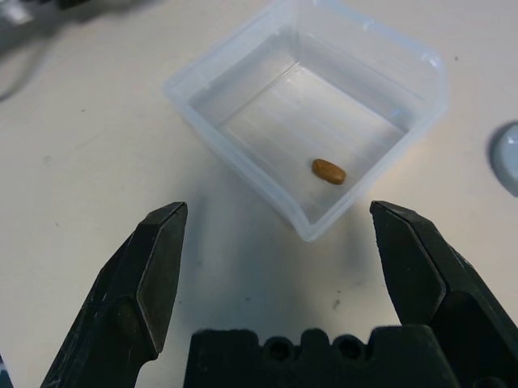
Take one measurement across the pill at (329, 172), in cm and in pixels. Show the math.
True span ≈ 2.1 cm
Edges: (311, 163), (345, 180)
Span in pixels = sqrt((345 - 311)^2 + (180 - 163)^2) = 38 px
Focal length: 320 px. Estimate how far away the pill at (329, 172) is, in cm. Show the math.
Depth = focal length * true span / span in pixels = 320 * 2.1 / 38 = 17.7 cm
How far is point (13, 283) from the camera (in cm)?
18.0
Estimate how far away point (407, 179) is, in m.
0.173
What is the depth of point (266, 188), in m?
0.176
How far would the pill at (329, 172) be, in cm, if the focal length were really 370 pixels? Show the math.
Depth = focal length * true span / span in pixels = 370 * 2.1 / 38 = 20.4 cm
